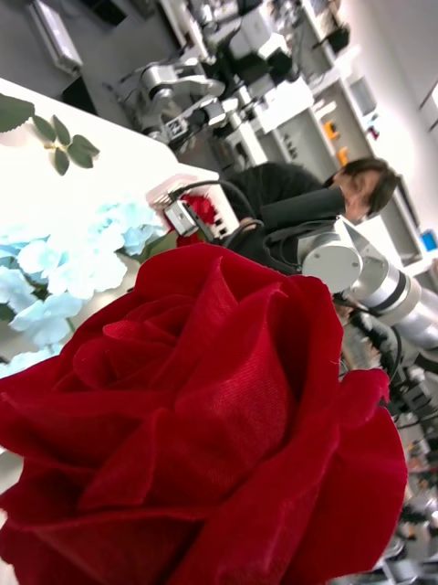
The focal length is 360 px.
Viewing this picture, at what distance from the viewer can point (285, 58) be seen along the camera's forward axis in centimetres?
190.2

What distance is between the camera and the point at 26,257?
31.2 cm

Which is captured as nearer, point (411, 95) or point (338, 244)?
point (338, 244)

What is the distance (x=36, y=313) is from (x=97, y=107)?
2.117 metres

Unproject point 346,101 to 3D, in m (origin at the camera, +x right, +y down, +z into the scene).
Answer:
(1.808, -2.672, 4.965)

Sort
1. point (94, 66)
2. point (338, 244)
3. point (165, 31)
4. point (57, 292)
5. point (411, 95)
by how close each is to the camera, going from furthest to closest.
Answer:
point (165, 31), point (411, 95), point (94, 66), point (338, 244), point (57, 292)

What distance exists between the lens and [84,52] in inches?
103.79

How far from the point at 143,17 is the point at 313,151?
2.888 m

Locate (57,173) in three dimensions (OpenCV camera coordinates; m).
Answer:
(-0.235, -0.176, 0.523)

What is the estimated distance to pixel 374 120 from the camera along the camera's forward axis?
4863 millimetres

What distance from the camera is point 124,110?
7.826 feet

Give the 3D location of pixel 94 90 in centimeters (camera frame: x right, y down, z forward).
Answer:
(-72.8, -120.4, 210.5)

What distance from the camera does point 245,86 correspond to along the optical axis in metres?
2.030

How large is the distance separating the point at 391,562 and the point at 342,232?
7.178 feet

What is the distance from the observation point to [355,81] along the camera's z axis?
4840 mm

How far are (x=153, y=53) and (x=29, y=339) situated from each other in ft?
16.300

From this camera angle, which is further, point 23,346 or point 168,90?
point 168,90

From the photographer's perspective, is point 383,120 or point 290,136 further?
point 290,136

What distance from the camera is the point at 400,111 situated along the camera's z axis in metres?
4.744

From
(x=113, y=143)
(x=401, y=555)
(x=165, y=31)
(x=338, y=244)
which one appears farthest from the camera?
(x=165, y=31)

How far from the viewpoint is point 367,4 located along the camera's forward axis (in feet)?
15.096

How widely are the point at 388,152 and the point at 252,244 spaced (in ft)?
17.676

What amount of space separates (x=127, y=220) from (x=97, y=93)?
6.856 ft
